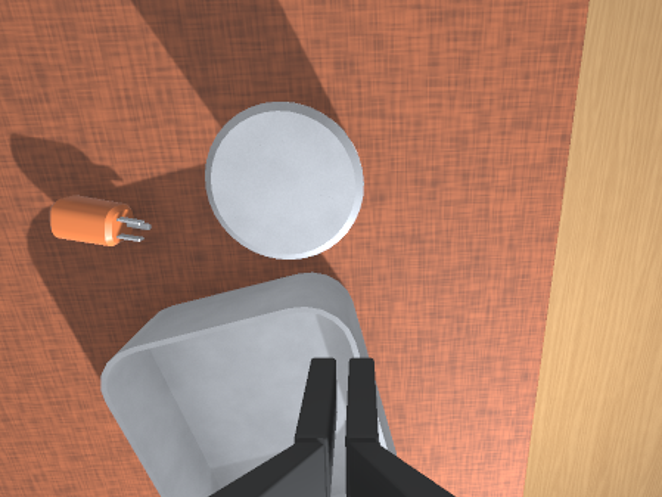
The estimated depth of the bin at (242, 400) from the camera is 34.0 centimeters.
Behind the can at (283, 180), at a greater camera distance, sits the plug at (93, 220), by 9.2 centimeters.
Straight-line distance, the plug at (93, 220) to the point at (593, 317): 146.3 centimeters.
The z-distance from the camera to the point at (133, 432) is 28.5 centimeters.
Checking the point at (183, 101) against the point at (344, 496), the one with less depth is the point at (183, 101).
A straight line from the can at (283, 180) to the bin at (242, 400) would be 24.8 centimeters long.
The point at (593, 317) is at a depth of 119.9 centimeters.
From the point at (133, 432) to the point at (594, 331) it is 144.6 centimeters.
